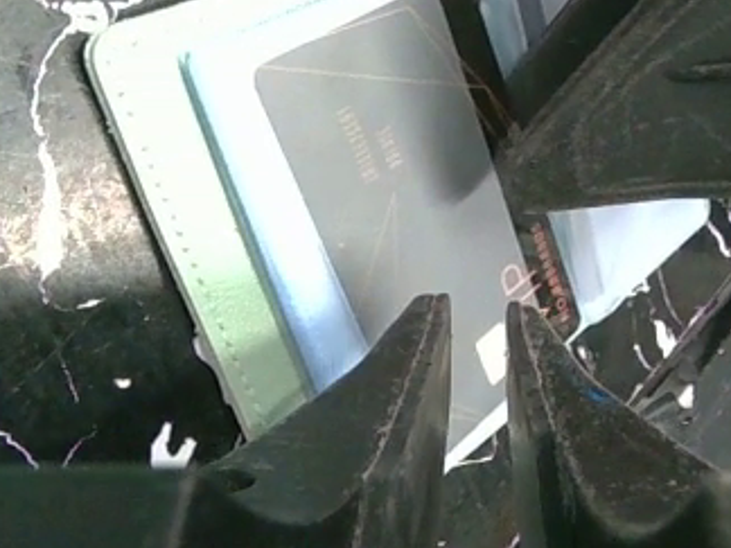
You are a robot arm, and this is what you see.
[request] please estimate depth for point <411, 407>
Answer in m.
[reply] 0.099 m
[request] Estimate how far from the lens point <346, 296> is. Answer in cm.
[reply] 16.2 cm
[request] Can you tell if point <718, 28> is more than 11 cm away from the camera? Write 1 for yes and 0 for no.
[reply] 1
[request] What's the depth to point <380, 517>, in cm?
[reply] 7.2 cm
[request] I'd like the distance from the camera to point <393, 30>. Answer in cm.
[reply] 16.1 cm
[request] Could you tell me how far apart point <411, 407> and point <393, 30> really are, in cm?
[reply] 8.6 cm
